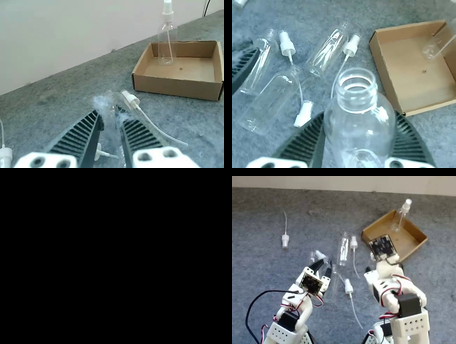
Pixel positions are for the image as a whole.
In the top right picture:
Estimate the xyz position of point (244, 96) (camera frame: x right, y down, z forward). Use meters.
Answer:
(-0.164, 0.019, 0.250)

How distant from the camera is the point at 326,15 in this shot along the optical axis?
32.0 centimetres

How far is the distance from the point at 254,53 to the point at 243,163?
16.7 cm

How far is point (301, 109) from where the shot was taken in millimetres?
245

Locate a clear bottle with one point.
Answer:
[356, 88]

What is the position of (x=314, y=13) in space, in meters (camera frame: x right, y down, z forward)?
(-0.068, -0.143, 0.318)

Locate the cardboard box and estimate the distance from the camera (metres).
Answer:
[406,73], 0.301 metres

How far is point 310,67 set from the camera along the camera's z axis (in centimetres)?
28.0

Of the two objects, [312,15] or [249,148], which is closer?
[249,148]

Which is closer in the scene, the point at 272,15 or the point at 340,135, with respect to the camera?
the point at 340,135

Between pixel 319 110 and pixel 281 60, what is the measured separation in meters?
0.11

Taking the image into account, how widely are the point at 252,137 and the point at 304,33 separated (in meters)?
0.20

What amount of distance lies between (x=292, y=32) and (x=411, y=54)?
23.6 cm

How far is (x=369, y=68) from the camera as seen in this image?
0.30 metres

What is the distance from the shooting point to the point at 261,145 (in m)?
0.23

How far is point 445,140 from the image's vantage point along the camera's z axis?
270 millimetres

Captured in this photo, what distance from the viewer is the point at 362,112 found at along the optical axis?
0.10 meters

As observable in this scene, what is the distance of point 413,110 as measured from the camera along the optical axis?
23.9 centimetres
